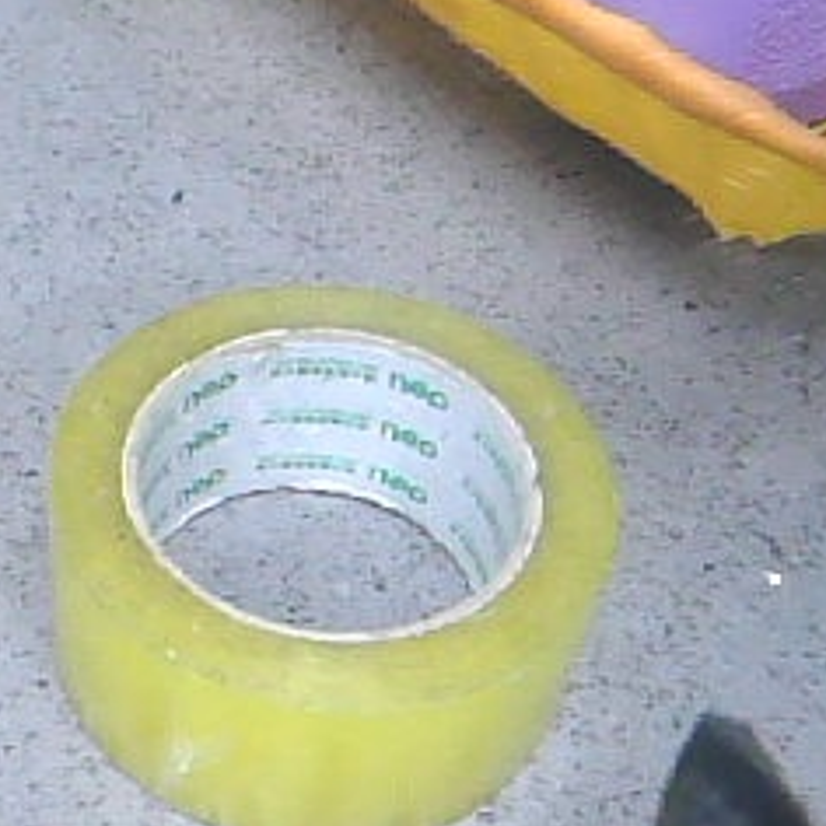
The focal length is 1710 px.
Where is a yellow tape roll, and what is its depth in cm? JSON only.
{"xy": [288, 733], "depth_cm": 30.5}
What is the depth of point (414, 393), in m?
0.36
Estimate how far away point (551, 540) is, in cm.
32.3
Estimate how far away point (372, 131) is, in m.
0.48
